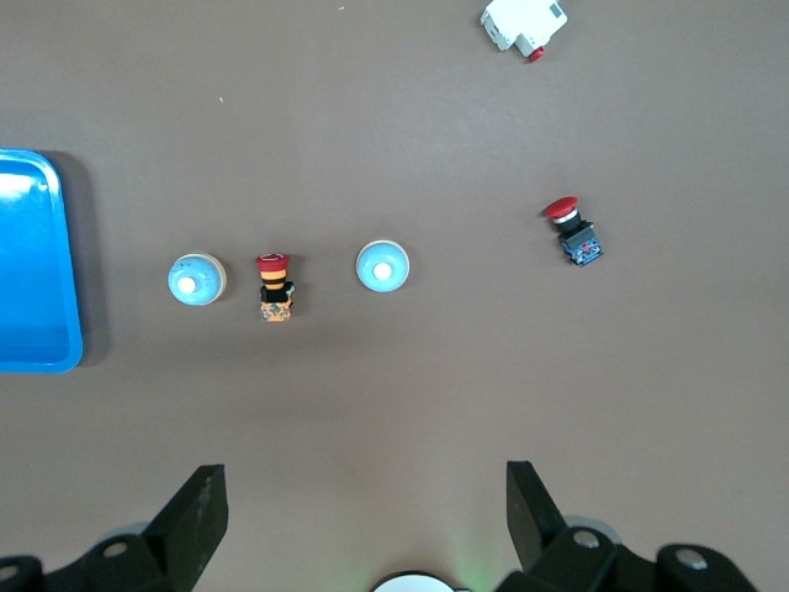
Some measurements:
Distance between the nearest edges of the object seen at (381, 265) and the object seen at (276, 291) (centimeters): 7.8 cm
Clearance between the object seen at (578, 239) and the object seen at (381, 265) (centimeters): 17.0 cm
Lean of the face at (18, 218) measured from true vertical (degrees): 89 degrees
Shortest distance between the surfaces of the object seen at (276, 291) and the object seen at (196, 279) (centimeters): 4.1 cm
